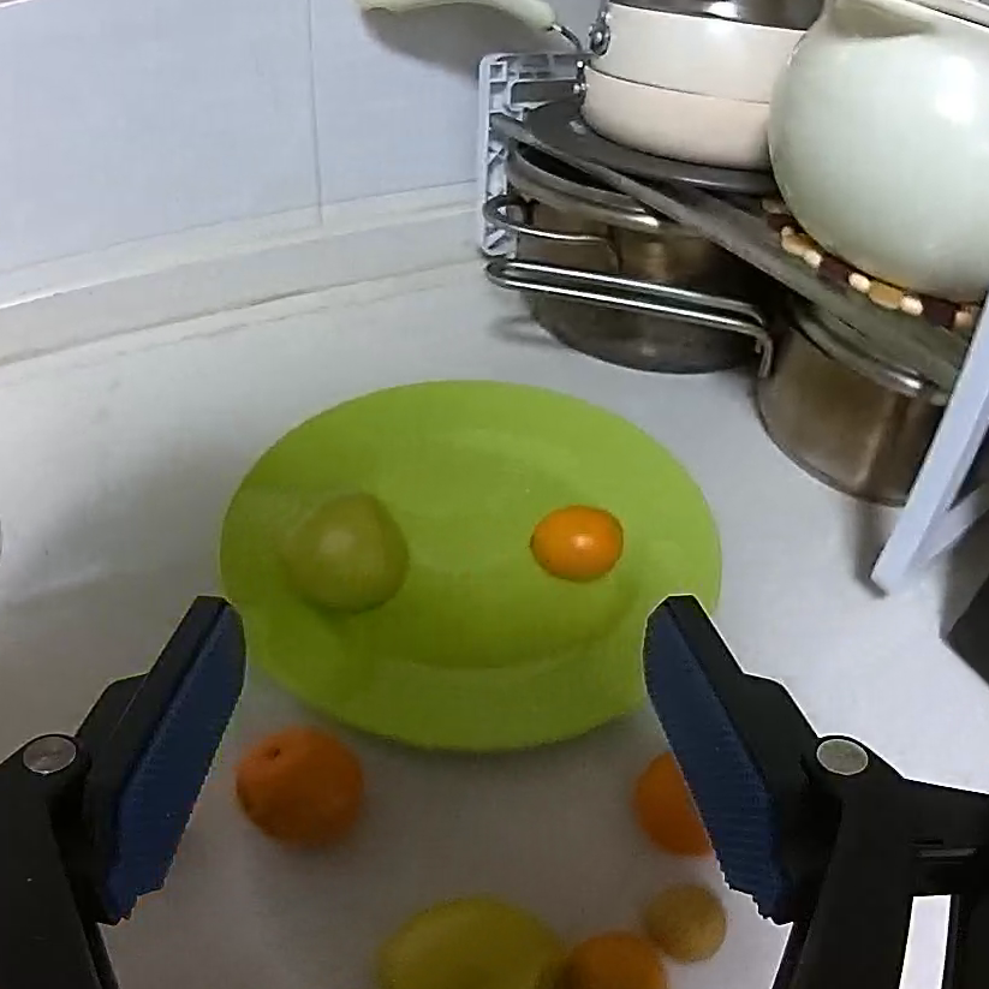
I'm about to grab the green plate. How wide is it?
about 212 mm
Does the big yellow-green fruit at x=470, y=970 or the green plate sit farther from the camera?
the green plate
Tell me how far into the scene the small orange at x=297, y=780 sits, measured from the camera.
about 206 mm
